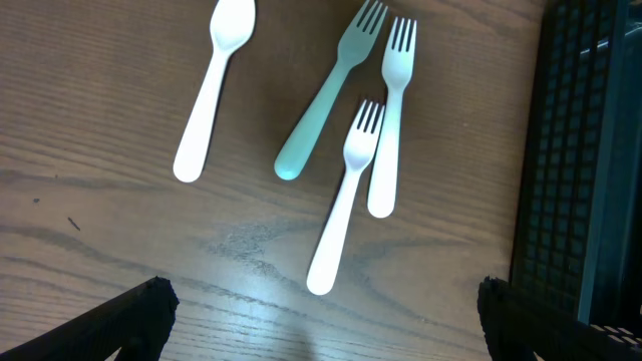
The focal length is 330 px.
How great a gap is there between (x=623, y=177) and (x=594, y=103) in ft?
0.376

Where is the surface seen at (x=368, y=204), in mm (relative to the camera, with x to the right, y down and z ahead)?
(37, 19, 269)

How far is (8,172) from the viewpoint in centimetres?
25.2

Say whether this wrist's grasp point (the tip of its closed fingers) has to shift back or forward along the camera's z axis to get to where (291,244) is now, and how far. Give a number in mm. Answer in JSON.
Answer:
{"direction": "forward", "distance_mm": 172}

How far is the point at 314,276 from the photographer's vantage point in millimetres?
267

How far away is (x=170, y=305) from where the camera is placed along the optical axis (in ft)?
0.313

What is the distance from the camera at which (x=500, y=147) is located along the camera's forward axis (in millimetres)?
279

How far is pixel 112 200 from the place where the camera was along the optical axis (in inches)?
10.14

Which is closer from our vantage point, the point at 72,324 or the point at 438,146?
the point at 72,324

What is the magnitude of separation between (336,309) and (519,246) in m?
0.163

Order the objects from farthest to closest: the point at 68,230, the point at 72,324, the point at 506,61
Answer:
1. the point at 506,61
2. the point at 68,230
3. the point at 72,324

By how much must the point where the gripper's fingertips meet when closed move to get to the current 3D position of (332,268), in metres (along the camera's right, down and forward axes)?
(0.008, 0.038, 0.173)

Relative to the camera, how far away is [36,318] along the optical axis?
254mm

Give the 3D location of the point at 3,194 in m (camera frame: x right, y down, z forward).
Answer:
(-0.250, 0.010, 0.252)

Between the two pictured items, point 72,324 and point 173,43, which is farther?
point 173,43

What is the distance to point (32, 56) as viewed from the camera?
9.97 inches

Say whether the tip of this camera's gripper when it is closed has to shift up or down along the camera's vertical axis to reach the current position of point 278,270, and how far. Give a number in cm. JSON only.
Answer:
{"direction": "down", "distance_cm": 3.9}

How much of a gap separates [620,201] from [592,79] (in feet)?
0.423

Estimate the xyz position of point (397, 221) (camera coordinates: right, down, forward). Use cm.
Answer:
(6.2, 3.3, 27.3)

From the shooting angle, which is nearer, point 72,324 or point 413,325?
point 72,324

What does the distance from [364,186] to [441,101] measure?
0.320ft

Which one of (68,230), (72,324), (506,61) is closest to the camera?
(72,324)

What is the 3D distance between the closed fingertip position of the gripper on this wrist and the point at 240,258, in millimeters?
184

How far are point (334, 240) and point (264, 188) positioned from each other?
0.071 m

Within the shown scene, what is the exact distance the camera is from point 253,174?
10.43 inches

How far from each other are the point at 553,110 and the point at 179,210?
12.07 inches

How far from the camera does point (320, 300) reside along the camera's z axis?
26.9 centimetres
